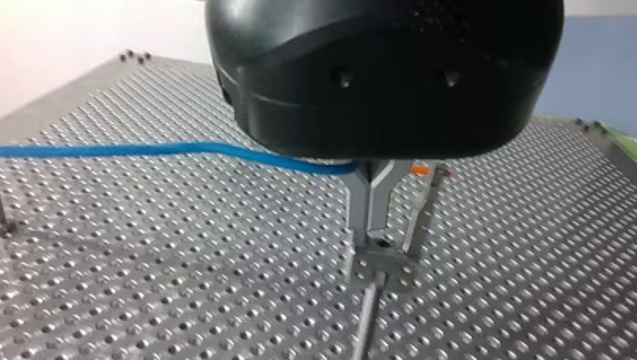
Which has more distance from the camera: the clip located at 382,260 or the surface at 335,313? The surface at 335,313
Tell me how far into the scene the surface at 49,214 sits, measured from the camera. 16.1in
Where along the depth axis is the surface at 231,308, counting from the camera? 13.2in
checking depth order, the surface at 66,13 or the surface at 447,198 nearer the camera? The surface at 447,198
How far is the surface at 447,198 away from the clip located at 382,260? 13.2in
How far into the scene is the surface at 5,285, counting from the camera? 13.2in
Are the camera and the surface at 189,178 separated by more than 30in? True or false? False
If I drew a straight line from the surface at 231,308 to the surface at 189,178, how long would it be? 7.6in
